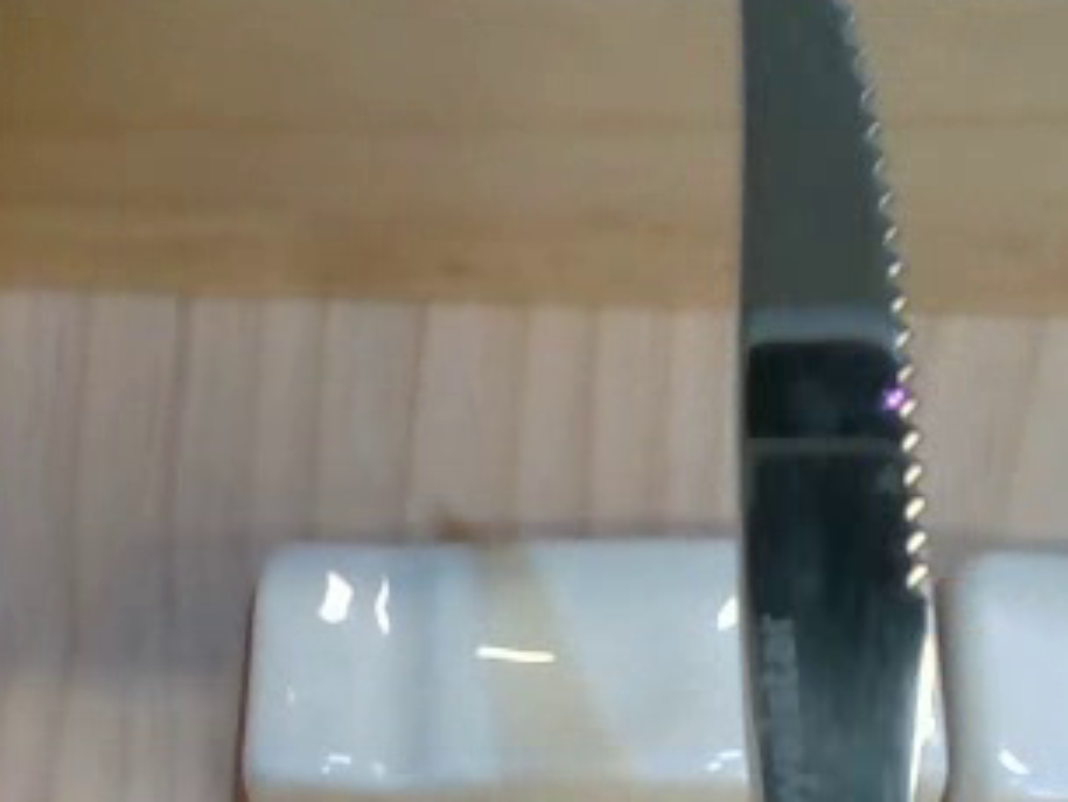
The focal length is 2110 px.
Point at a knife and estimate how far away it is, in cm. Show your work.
Pixel: (831, 478)
Endpoints: (740, 486), (915, 481)
Size in the image = √((915 − 740)² + (486 − 481)²) = 175 px
Actual size ≈ 1.3 cm
Distance from the camera = focal length × actual size ÷ size in the image = 2110 × 1.3 ÷ 175 = 15.7 cm
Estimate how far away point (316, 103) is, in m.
0.300
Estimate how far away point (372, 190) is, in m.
0.322
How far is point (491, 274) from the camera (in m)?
0.346
